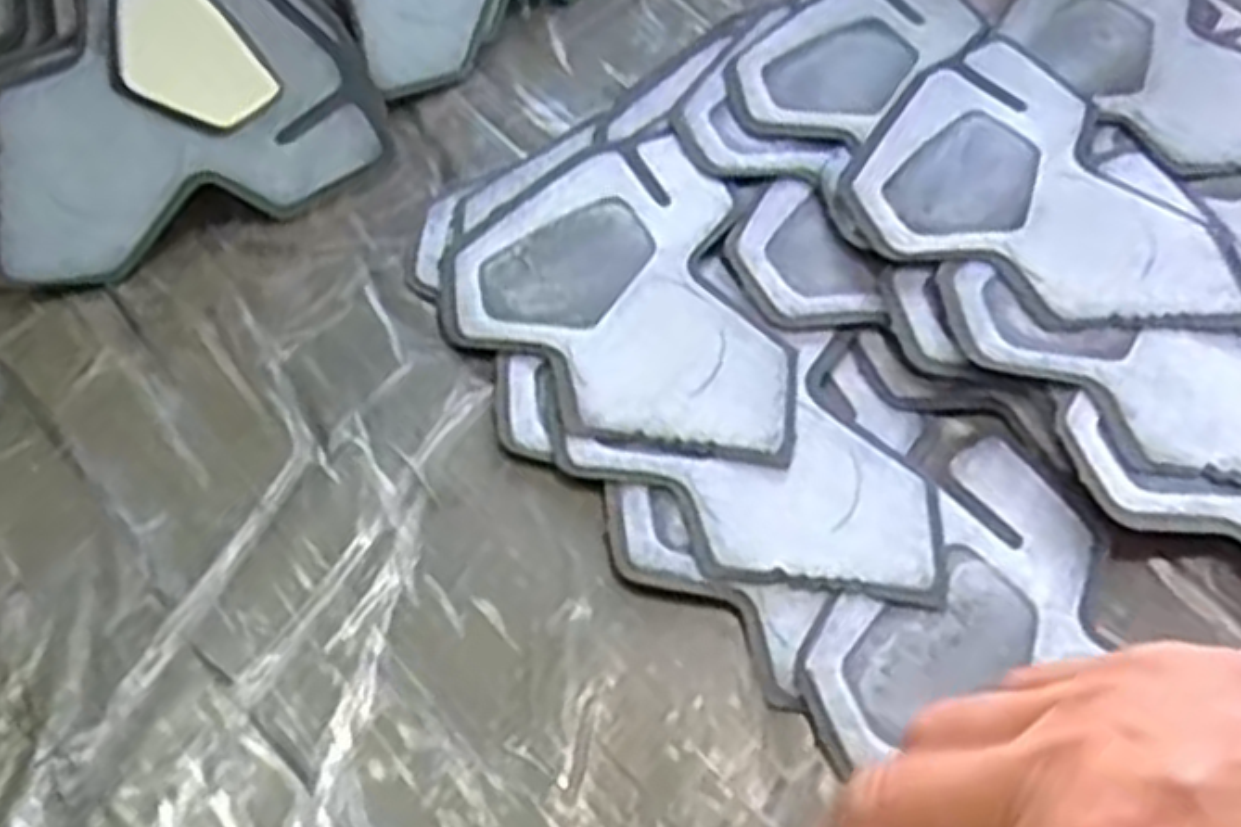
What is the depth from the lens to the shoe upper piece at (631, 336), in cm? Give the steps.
Edge pixels: (455, 340), (779, 343)
True span parallel to the image plane: about 10.2 cm
Span in pixels = sqrt((779 - 455)^2 + (343 - 340)^2) = 324 px
Focal length: about 1290 px
Distance from the camera = focal length * true span / span in pixels = 1290 * 10.2 / 324 = 40.6 cm
